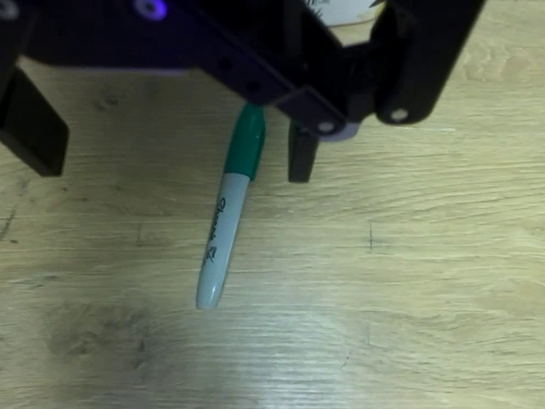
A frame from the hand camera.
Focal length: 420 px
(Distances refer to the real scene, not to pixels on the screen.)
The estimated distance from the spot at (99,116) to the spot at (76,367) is 164 mm.
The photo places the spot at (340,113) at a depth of 113 mm.
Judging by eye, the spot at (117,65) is 96 mm from the camera.
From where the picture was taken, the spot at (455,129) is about 297 mm away.
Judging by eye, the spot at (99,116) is 287 mm from the camera.
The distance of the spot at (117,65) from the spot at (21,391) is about 243 mm.
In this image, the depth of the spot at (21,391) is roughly 251 mm.
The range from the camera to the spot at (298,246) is 277 mm.
